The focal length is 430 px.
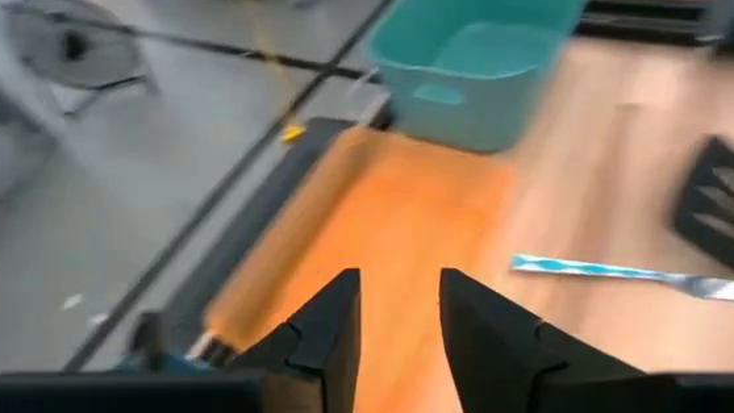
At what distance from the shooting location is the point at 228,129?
2.002 meters

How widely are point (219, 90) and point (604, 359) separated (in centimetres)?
238.0

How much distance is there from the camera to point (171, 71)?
2411mm

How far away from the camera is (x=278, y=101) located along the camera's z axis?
6.723ft

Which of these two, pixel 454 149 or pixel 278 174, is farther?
pixel 278 174

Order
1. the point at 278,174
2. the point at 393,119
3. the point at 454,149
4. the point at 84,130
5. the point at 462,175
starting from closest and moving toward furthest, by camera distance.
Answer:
1. the point at 462,175
2. the point at 454,149
3. the point at 393,119
4. the point at 278,174
5. the point at 84,130

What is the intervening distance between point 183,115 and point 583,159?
2.081 m

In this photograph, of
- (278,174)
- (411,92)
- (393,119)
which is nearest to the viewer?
(411,92)

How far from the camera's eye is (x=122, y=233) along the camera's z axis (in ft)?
5.689

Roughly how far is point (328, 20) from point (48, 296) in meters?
1.899

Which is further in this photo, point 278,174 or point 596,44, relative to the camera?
point 278,174

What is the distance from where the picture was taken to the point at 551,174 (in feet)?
1.493

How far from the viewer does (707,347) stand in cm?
32.8

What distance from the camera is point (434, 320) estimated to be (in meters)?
0.386

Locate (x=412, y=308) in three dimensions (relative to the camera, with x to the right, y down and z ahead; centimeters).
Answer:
(4.2, 9.6, 39.7)

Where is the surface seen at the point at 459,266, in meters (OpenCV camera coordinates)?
(0.090, 0.058, 0.412)

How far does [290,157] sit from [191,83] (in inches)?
70.74

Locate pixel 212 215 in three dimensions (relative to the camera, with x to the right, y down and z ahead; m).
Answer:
(-0.619, 0.035, 1.695)

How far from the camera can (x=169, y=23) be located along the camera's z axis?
2.766 meters

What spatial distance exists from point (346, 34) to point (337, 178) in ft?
6.585

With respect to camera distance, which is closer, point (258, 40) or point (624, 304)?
point (624, 304)

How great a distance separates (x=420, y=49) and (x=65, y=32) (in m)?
2.260

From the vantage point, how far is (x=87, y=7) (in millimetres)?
2058
